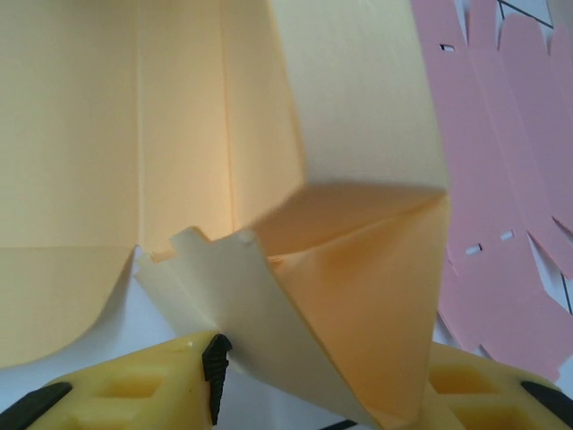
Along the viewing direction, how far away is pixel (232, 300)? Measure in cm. 7.7 centimetres
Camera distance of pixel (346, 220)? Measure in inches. 2.8 inches
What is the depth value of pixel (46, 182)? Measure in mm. 122 millimetres
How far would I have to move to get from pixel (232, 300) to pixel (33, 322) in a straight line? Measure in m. 0.074 metres
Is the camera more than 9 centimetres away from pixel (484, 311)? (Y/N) Y
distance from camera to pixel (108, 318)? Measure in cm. 12.4 centimetres
